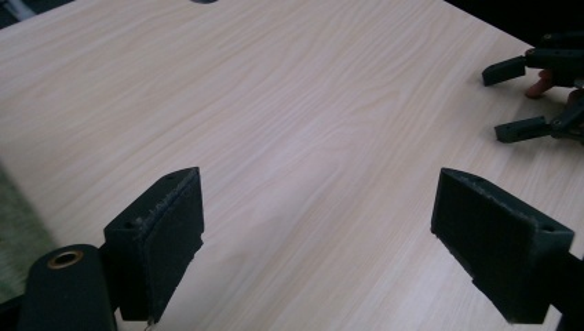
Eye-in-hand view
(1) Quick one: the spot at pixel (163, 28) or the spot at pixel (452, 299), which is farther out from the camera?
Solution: The spot at pixel (163, 28).
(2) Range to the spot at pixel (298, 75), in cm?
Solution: Roughly 33.2 cm.
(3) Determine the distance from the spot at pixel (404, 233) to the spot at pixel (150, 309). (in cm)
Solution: Roughly 22.6 cm.
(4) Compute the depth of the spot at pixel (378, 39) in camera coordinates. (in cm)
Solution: Roughly 37.9 cm.
